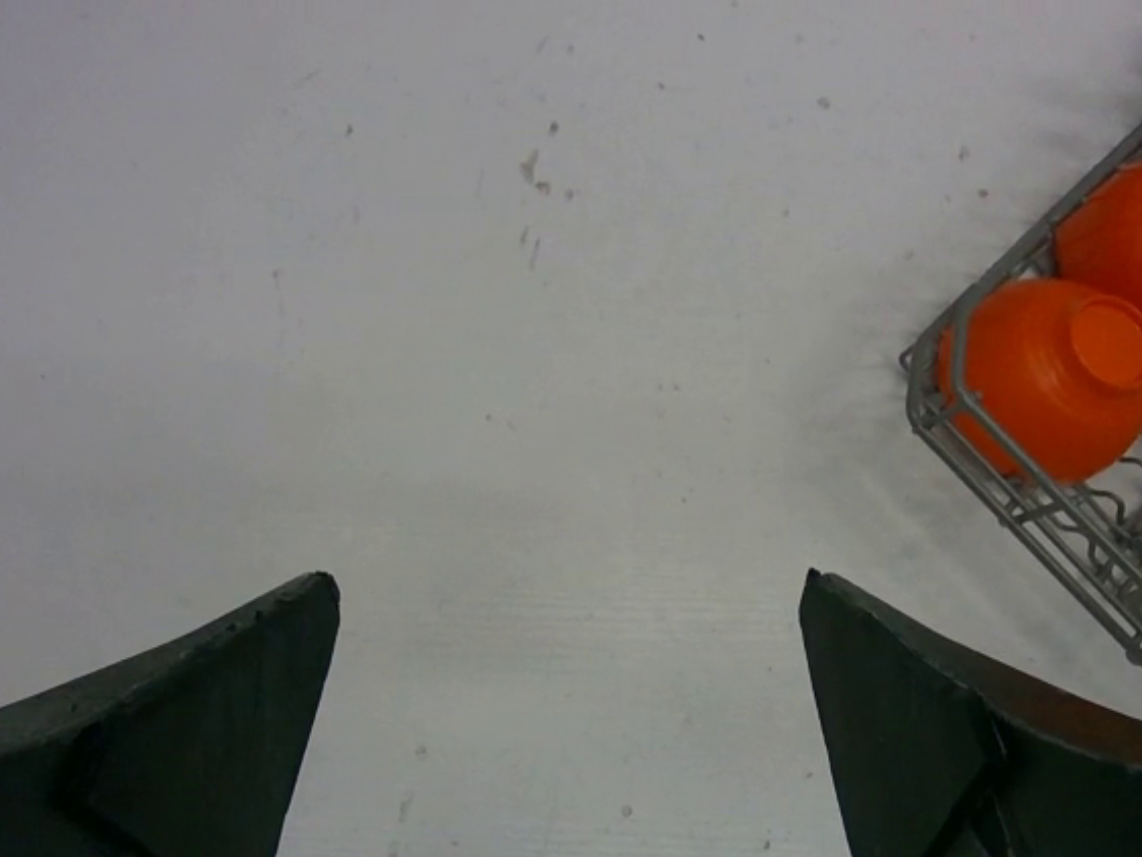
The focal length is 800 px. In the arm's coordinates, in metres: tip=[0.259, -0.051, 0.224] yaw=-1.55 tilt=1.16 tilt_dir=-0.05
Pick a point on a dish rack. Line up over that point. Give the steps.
Dish rack: pixel (1118, 538)
Going straight down, the gripper lands at: (504, 697)
Error right in the picture: about 0.321 m
Error up in the picture: about 0.083 m
Picture right, in the arm's axes = (cos(yaw), sin(yaw)) = (cos(-1.55), sin(-1.55)) = (0.021, -1.000)
Picture up, in the arm's axes = (-sin(yaw), cos(yaw)) = (1.000, 0.021)
Move = error right * picture right + error up * picture up = 0.321 * (0.021, -1.000) + 0.083 * (1.000, 0.021) = (0.090, -0.319) m
Target = tip + move = (0.259, -0.051) + (0.090, -0.319) = (0.349, -0.370) m
Length of the move = sqrt(0.090^2 + (-0.319)^2) = 0.331 m
Lined up before the move (within 0.02 m)? 0.331 >= 0.02, so no
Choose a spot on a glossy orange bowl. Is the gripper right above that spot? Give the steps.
Glossy orange bowl: pixel (1061, 365)
Going straight down, the gripper lands at: (504, 697)
Error right in the picture: about 0.253 m
Error up in the picture: about 0.150 m
Picture right, in the arm's axes = (cos(yaw), sin(yaw)) = (cos(-1.55), sin(-1.55)) = (0.021, -1.000)
Picture up, in the arm's axes = (-sin(yaw), cos(yaw)) = (1.000, 0.021)
Move = error right * picture right + error up * picture up = 0.253 * (0.021, -1.000) + 0.150 * (1.000, 0.021) = (0.155, -0.250) m
Target = tip + move = (0.259, -0.051) + (0.155, -0.250) = (0.414, -0.301) m
Length of the move = sqrt(0.155^2 + (-0.250)^2) = 0.294 m
Lined up (within 0.02 m)? 0.294 >= 0.02, so no
